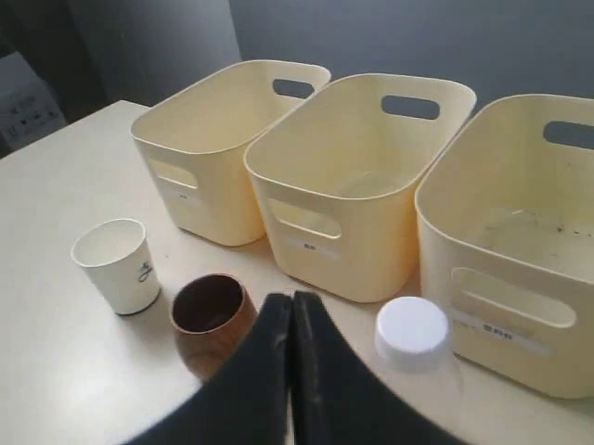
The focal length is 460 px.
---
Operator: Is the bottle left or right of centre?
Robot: right
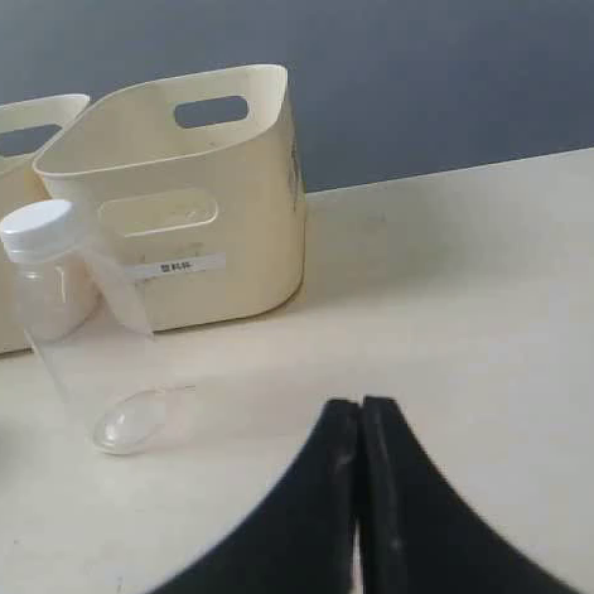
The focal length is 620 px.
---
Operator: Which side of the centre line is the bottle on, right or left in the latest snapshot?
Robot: left
